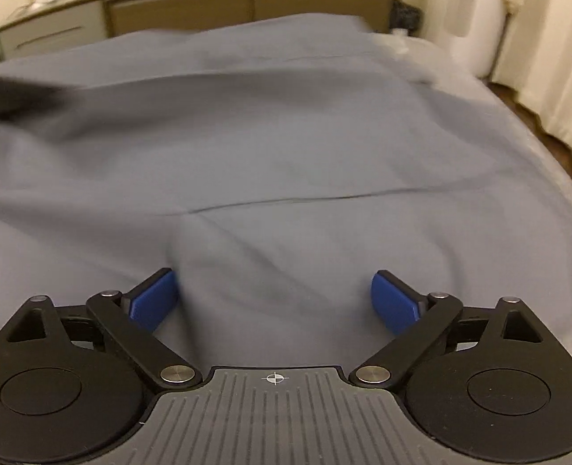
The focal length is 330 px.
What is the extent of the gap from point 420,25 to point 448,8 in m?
0.250

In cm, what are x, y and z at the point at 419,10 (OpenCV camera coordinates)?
(74.5, -119.5, 138.9)

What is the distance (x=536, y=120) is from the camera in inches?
50.18

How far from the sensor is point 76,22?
0.957 m

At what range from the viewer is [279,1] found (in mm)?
1062

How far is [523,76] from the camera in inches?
49.30

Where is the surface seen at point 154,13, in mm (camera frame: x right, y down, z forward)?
(-522, -856, 1010)

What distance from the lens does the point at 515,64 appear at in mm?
1270

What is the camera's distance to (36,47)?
0.979m

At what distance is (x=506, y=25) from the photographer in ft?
3.874

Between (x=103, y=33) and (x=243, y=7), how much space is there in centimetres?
60.5

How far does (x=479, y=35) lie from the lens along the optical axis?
1.223 m

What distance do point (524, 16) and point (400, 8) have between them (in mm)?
683

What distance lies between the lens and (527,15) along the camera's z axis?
3.360 feet

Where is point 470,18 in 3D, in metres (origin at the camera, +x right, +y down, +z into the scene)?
(0.910, -1.013, 1.160)
